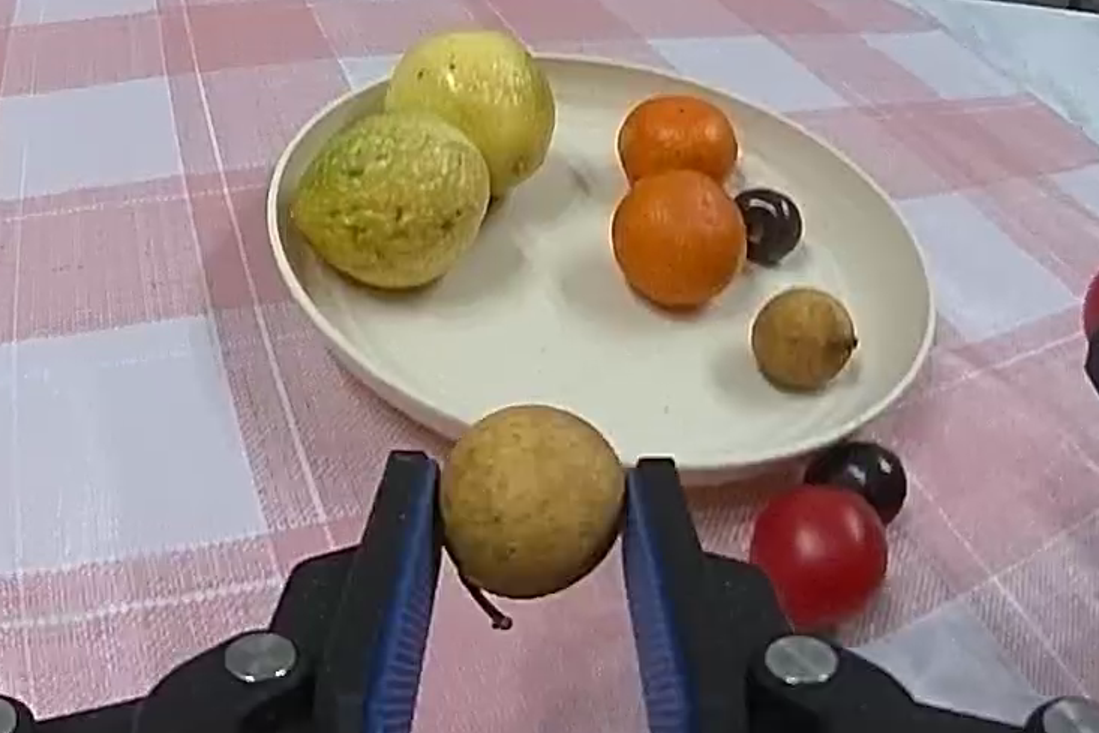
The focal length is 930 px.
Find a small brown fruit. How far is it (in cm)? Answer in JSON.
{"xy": [799, 336], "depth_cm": 23.9}
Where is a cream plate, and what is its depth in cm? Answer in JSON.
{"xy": [534, 315], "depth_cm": 26.5}
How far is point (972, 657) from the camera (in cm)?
18.7
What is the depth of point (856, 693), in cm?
7.1
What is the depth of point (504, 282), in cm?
27.3
